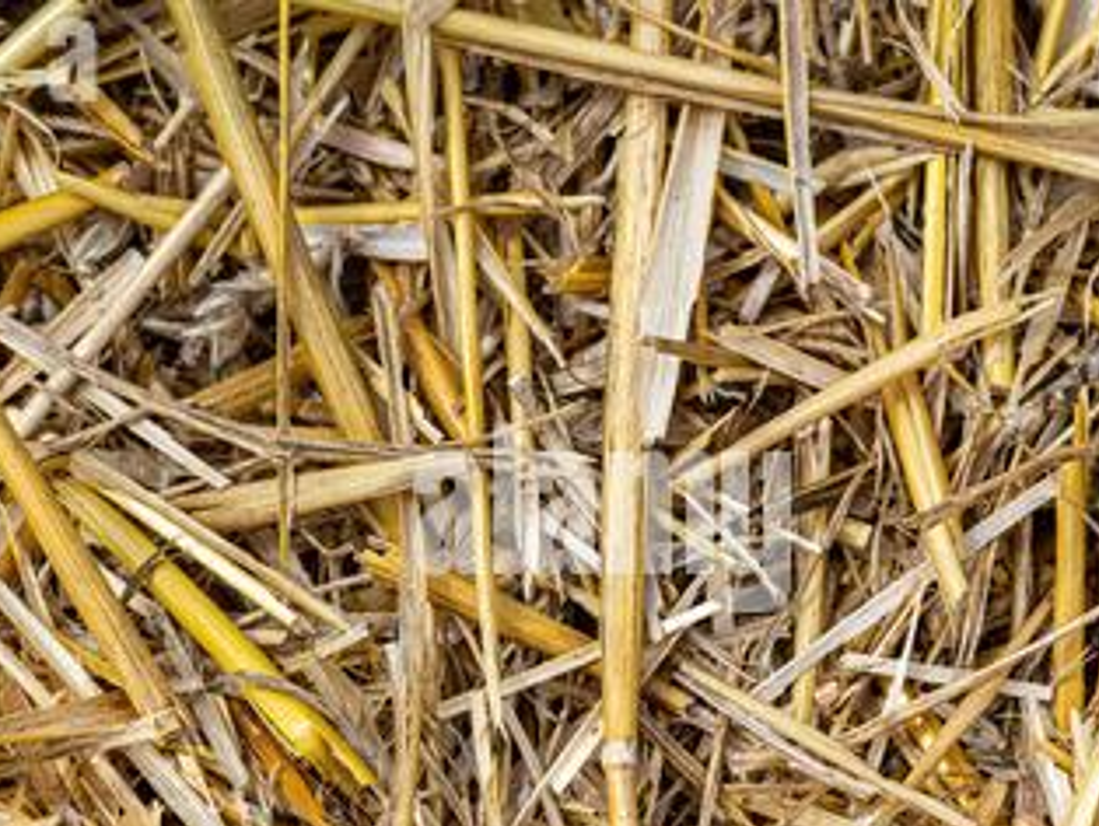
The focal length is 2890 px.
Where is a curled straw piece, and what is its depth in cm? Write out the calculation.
Position in the image: (218, 638)
Edges: (68, 481), (362, 785)
Apparent span = sqrt((362 - 68)^2 + (785 - 481)^2) = 423 px
True span ≈ 5.1 cm
Distance = focal length * true span / apparent span = 2890 * 5.1 / 423 = 34.8 cm
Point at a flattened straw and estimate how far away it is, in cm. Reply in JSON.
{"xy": [474, 400], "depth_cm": 35.6}
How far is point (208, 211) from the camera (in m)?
0.362
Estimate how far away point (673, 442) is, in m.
0.360
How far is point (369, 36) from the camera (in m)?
0.367
